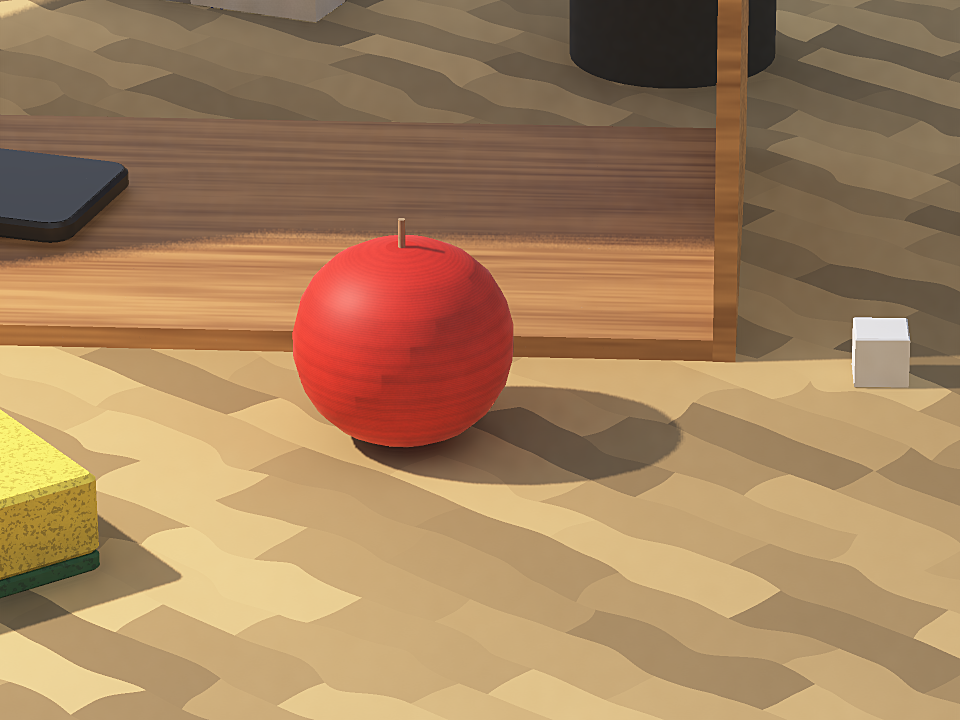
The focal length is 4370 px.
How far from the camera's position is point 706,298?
5.269 ft

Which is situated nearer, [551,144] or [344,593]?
[344,593]

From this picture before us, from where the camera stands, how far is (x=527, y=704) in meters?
1.341

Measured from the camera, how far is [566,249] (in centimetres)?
165.0

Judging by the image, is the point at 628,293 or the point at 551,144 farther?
the point at 551,144

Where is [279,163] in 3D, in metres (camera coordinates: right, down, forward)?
(-0.079, -0.078, 1.733)

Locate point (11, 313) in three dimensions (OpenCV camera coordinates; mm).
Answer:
(-171, -17, 1599)

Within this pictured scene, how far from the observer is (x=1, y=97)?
1826 mm

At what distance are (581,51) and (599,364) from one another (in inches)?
12.03

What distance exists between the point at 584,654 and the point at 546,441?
157 mm

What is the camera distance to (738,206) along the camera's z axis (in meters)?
1.558

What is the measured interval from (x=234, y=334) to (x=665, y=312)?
0.157 meters

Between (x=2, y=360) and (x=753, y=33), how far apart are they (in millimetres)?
407

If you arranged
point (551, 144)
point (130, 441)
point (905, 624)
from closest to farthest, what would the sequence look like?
1. point (905, 624)
2. point (130, 441)
3. point (551, 144)

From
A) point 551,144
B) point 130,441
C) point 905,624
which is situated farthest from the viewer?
point 551,144

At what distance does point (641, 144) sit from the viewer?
1.749 metres

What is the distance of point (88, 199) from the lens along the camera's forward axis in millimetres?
1678

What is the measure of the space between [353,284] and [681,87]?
0.383m

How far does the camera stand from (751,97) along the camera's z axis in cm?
181.9

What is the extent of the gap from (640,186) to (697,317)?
0.129 metres

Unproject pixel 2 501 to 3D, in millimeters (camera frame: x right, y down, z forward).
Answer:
(-153, 45, 1397)

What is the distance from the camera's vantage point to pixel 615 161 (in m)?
1.732

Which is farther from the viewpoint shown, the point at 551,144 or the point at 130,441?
the point at 551,144
